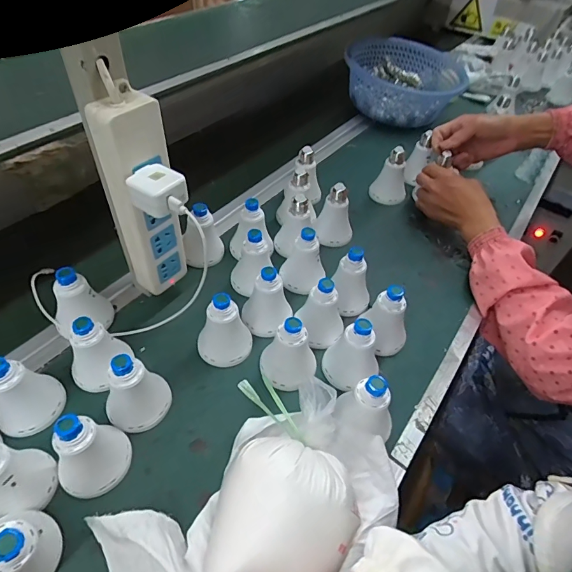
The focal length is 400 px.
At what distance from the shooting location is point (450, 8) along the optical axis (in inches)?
59.92

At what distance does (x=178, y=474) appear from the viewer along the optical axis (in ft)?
1.27

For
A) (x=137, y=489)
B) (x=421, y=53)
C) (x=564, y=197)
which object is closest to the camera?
(x=137, y=489)

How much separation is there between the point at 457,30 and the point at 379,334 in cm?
161.2

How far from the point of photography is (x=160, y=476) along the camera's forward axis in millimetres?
386

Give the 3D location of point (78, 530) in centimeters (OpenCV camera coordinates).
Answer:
(-18.2, 21.5, 34.9)

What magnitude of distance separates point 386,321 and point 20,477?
40.1cm

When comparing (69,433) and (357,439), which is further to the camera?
(357,439)

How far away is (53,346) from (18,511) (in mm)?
188

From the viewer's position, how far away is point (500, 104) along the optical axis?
0.90 m

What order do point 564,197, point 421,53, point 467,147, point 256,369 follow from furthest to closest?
point 564,197 > point 421,53 > point 467,147 > point 256,369

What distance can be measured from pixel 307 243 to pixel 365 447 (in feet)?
0.83

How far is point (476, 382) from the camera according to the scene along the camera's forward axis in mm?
689

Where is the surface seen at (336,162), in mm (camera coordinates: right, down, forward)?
(101, -247, 795)

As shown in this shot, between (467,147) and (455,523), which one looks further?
(467,147)

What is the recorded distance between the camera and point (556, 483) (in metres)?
0.29

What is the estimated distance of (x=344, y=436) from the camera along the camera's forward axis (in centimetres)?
40.7

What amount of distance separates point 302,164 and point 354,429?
0.45m

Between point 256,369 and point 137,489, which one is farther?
point 256,369

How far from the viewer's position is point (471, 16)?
1.51 m

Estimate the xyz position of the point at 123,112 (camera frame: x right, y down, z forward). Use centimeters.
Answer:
(-13.7, -14.7, 33.6)

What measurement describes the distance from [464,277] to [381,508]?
1.163 feet

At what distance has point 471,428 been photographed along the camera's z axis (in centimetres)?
60.5
